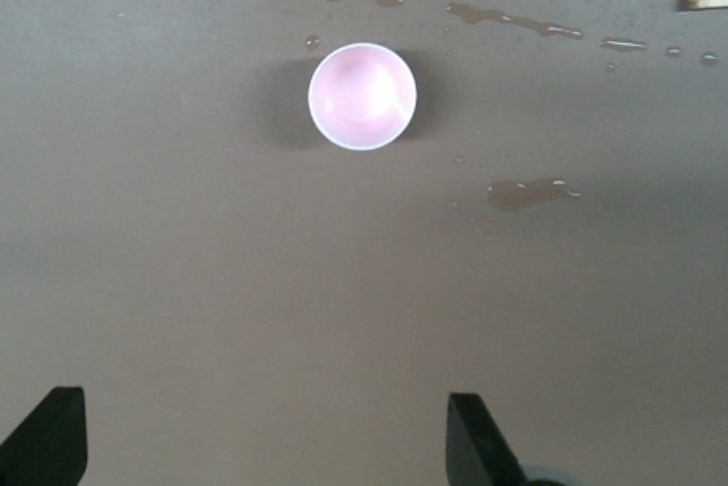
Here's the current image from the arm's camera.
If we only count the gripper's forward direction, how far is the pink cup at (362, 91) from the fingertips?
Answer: Around 34.1 cm to go.
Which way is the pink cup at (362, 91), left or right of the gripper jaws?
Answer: Right, that's it.
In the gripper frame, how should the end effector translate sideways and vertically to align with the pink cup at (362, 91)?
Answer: Move the gripper 5.5 cm right and 11.5 cm up.
